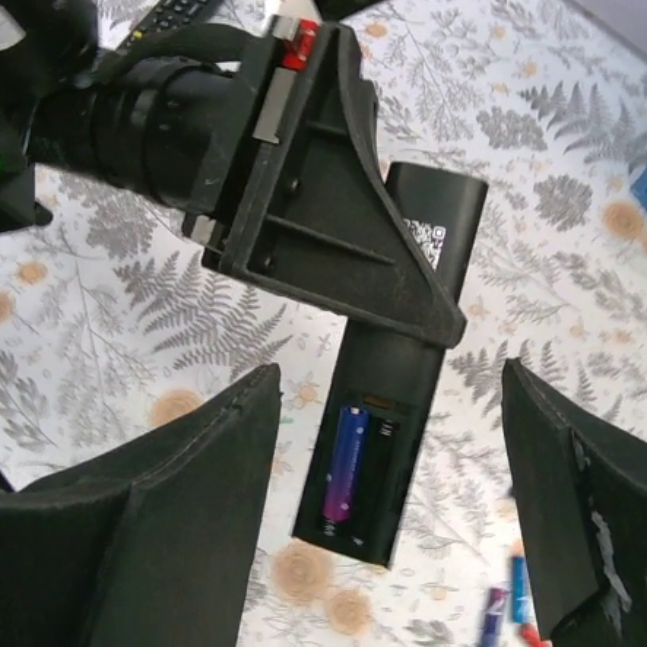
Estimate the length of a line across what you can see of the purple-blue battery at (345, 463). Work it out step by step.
Real size: about 4.3 cm
Edge pixels: (334, 522), (356, 407)
Apparent size = sqrt((356 - 334)^2 + (522 - 407)^2) = 117 px
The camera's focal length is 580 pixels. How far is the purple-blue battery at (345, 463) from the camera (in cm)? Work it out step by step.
Depth = focal length * real size / apparent size = 580 * 4.3 / 117 = 21.3 cm
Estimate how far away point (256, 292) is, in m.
0.47
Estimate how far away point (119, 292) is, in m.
0.46
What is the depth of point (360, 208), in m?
0.21
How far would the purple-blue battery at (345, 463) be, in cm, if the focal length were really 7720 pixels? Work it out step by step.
Depth = focal length * real size / apparent size = 7720 * 4.3 / 117 = 283.7 cm
